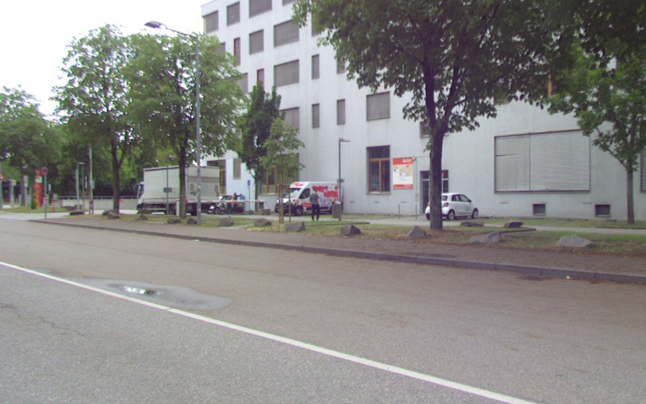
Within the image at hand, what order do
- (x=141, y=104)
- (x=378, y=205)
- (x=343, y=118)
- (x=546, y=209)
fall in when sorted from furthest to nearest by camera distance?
1. (x=343, y=118)
2. (x=378, y=205)
3. (x=546, y=209)
4. (x=141, y=104)

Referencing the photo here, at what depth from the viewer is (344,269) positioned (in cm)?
1101

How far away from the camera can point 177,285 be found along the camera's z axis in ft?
30.6

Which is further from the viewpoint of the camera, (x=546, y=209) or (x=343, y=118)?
(x=343, y=118)

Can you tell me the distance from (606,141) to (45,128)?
137 feet

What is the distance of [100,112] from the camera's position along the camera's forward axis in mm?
35420

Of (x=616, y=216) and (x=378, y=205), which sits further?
(x=378, y=205)

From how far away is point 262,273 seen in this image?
1080cm

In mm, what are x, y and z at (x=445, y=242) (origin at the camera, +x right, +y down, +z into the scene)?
(3409, 1096, 14270)

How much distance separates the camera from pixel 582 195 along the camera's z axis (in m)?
27.5

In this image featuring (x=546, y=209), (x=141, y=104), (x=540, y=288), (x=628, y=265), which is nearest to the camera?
(x=540, y=288)

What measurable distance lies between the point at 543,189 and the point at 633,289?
75.9 ft

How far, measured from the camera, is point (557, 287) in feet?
26.7

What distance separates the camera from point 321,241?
16.1 meters

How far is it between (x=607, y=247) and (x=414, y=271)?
4787mm

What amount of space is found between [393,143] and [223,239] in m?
21.7

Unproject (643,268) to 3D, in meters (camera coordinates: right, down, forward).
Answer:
(5.82, 1.17, 8.94)

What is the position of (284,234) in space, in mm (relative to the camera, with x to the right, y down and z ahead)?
(-1326, 1130, 19270)

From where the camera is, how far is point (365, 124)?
3916 centimetres

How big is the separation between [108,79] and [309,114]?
1623 cm

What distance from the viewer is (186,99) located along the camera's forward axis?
30674mm

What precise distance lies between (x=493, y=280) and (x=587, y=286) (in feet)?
5.29
